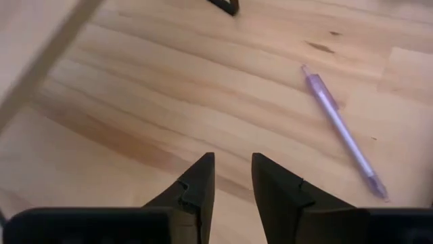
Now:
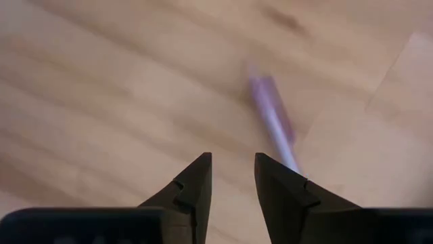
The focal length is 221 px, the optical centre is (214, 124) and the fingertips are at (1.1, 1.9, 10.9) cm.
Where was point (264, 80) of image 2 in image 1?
[313, 76]
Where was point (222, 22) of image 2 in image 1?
[283, 49]
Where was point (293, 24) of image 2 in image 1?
[326, 49]
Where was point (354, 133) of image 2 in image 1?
[375, 103]
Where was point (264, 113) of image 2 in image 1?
[316, 95]
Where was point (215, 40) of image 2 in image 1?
[280, 58]
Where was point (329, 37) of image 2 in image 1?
[347, 53]
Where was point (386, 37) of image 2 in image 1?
[379, 50]
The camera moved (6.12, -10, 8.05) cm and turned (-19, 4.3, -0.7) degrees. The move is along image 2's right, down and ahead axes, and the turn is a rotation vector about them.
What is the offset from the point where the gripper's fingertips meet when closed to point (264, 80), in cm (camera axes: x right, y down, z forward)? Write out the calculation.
Match in image 1: (313, 76)
Lens distortion: small
With the camera's turn undone = (313, 76) rotated by (19, -4.3, 0.7) degrees = (307, -6)
Shift in y = -6 − 80 = -86 px
Pixels from centre = -6 − 124 = -130 px
Depth = (focal length × move down − pixels from centre × move ahead) ÷ shift = (221 × (-10) − (-130) × 8.05) ÷ (-86) = (-2210 − (-1046.5)) ÷ (-86) = -1163.5 ÷ (-86) = 13.5 cm
Right of the camera = (x − centre x) × depth ÷ focal length = (264 − 214) × 13.5 ÷ 221 = 3.1 cm
Down from the camera = (y − centre y) × depth ÷ focal length = (80 − 124) × 13.5 ÷ 221 = -2.7 cm
Offset = (right, down, depth) − fingertips = (3.1, -2.7, 13.5) − (1.1, 1.9, 10.9) = (2.0, -4.6, 2.6) cm
Is that point where the fingertips would close? no
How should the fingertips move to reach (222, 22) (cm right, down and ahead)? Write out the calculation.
Match in image 1: (283, 49)
Lens distortion: small
With the camera's turn undone = (283, 49) rotated by (19, -4.3, 0.7) degrees = (278, -43)
Shift in y = -43 − 22 = -65 px
Pixels from centre = -43 − 124 = -167 px
Depth = (focal length × move down − pixels from centre × move ahead) ÷ shift = (221 × (-10) − (-167) × 8.05) ÷ (-65) = (-2210 − (-1344.35)) ÷ (-65) = -865.65 ÷ (-65) = 13.3 cm
Right of the camera = (x − centre x) × depth ÷ focal length = (222 − 214) × 13.3 ÷ 221 = 0.5 cm
Down from the camera = (y − centre y) × depth ÷ focal length = (22 − 124) × 13.3 ÷ 221 = -6.1 cm
Offset = (right, down, depth) − fingertips = (0.5, -6.1, 13.3) − (1.1, 1.9, 10.9) = (-0.6, -8.0, 2.4) cm
Is that point where the fingertips would close? no
